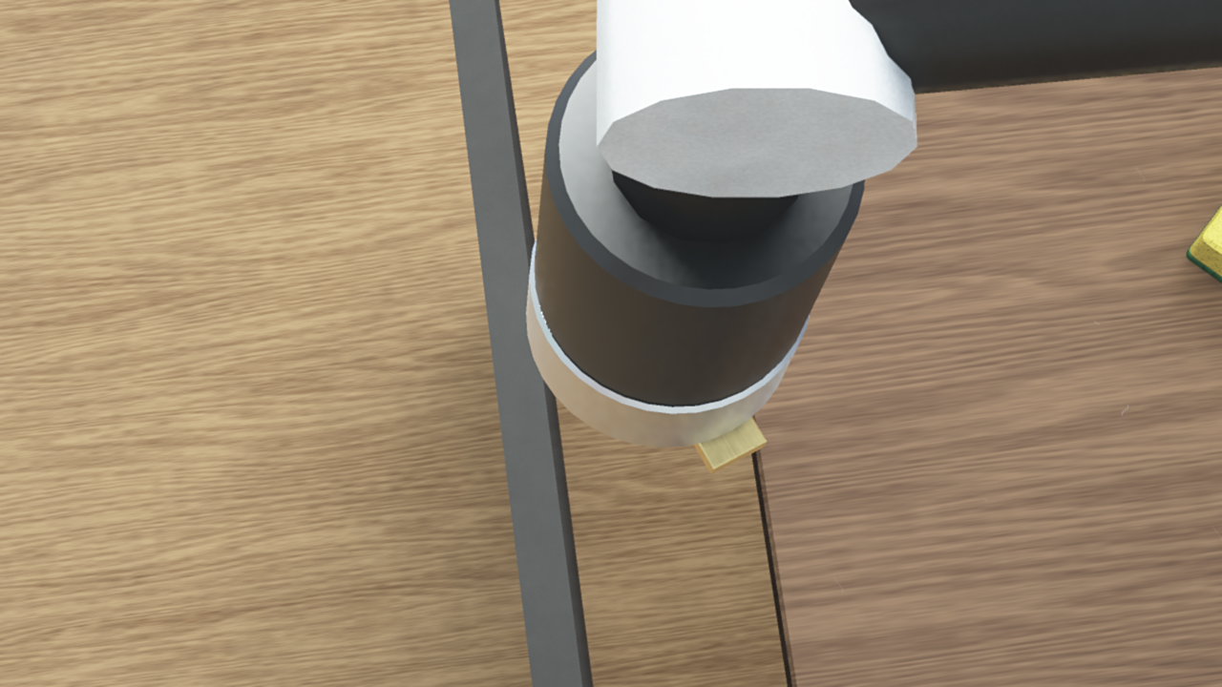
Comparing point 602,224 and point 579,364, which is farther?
point 579,364

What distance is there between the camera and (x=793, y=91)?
0.32 metres

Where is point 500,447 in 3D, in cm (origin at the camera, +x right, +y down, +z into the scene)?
(-9.4, 8.8, 160.3)

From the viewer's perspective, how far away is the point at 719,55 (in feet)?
1.04

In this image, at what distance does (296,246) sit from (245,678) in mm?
375

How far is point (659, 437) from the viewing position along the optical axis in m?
0.49

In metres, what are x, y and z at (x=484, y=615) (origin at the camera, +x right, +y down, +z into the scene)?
(-0.105, 0.227, 1.568)

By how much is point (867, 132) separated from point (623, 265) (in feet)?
0.28

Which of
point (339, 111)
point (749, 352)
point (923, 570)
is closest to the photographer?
point (749, 352)

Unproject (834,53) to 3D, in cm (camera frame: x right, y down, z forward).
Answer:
(3.8, -4.9, 32.0)

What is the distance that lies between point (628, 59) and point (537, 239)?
132 millimetres

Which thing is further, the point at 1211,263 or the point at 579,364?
the point at 1211,263

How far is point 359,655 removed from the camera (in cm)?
156.1

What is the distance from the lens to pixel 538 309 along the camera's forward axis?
18.94 inches

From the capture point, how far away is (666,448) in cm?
160.2

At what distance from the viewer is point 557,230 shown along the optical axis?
1.384 feet

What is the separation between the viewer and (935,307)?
935 millimetres

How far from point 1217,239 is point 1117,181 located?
64 mm

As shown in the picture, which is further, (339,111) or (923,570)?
(339,111)

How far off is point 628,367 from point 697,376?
17mm

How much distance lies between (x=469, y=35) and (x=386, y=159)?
2.797 ft

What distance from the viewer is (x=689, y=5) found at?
12.73 inches

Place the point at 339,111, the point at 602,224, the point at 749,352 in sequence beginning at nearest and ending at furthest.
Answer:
the point at 602,224
the point at 749,352
the point at 339,111
